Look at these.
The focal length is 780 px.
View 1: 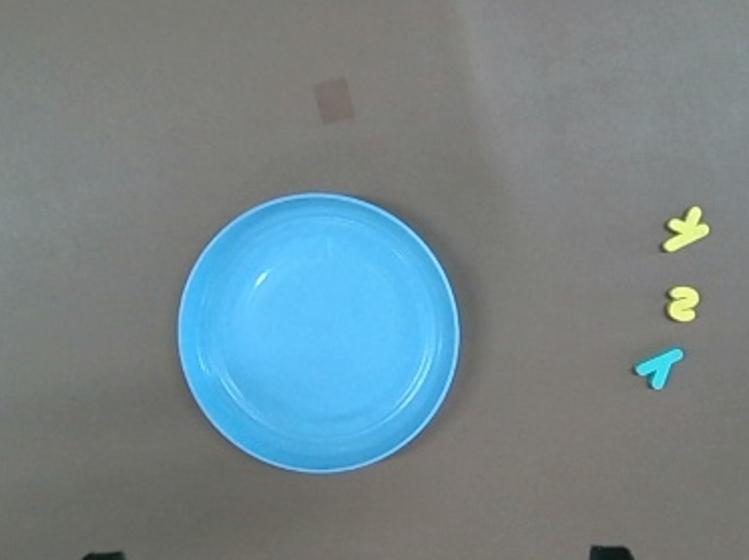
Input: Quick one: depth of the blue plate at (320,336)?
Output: 57 centimeters
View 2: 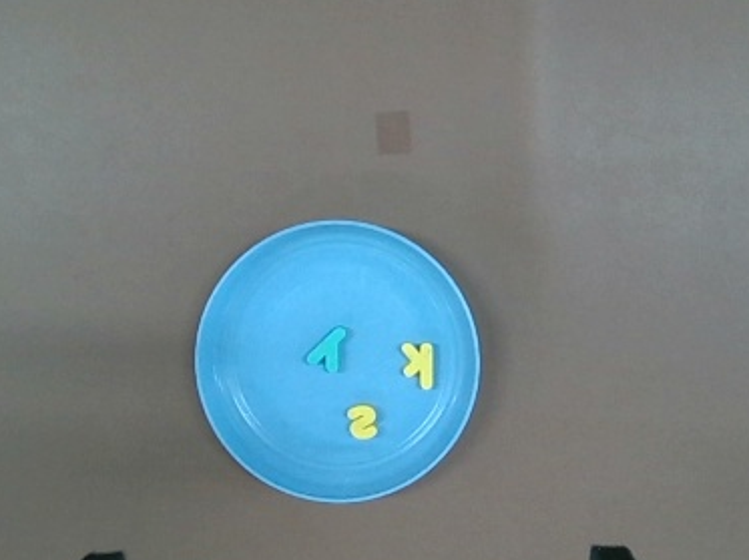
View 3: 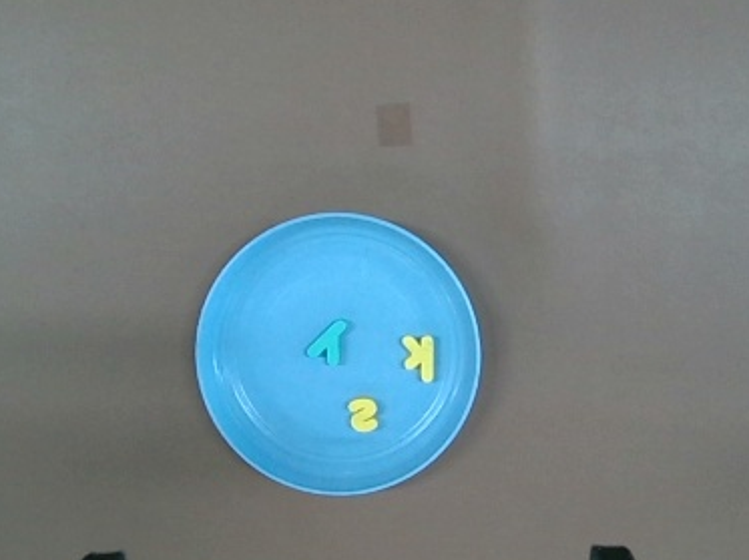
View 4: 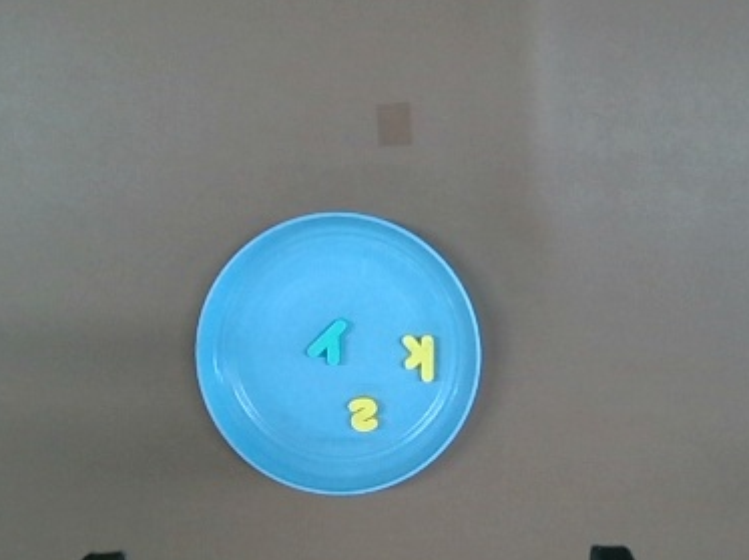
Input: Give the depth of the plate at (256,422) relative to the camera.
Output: 56 centimeters
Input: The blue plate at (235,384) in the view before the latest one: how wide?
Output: 20 centimeters
